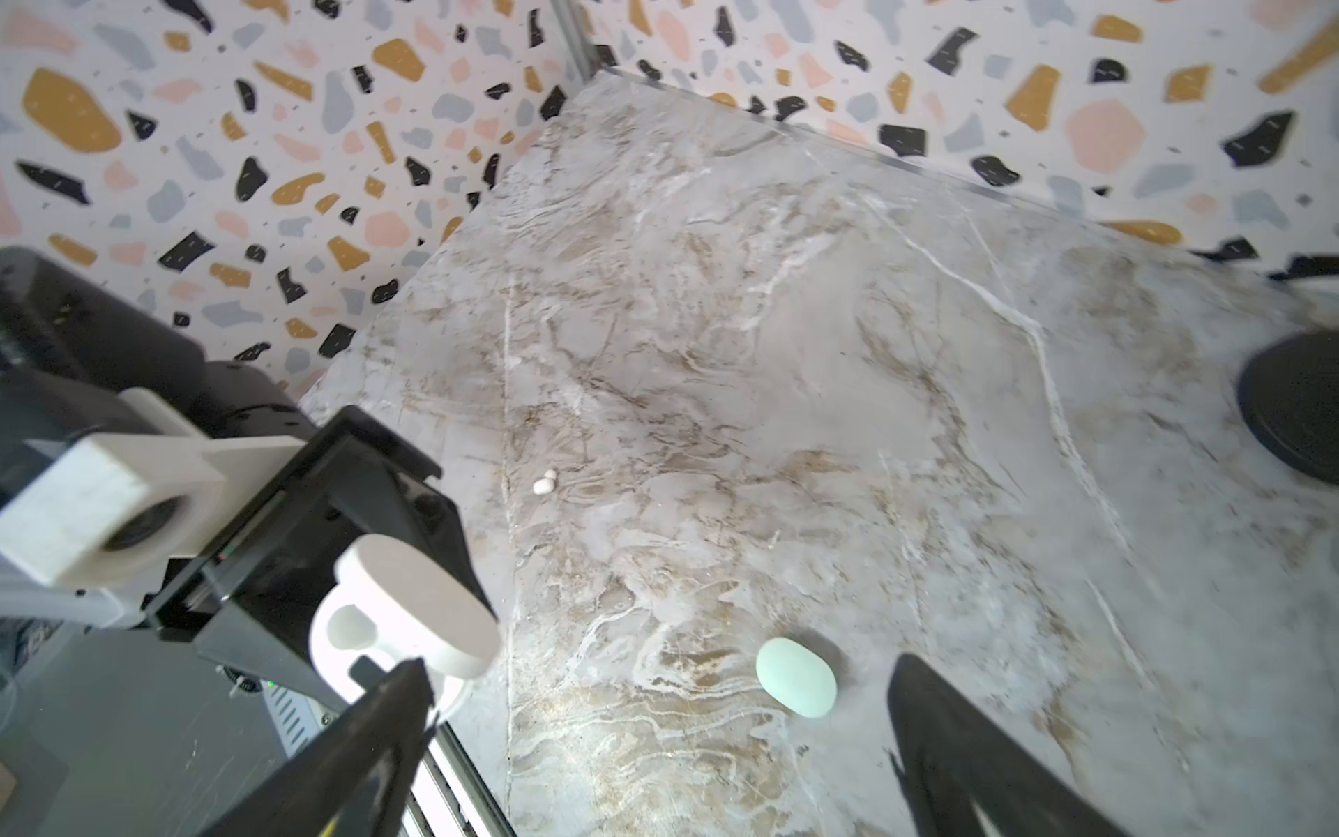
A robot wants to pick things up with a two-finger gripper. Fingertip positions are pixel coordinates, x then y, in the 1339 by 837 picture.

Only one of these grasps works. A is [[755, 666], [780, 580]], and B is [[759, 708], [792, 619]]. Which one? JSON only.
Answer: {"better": "B", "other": "finger_hits_object"}

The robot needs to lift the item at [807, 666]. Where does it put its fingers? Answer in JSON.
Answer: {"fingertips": [[780, 716], [810, 635]]}

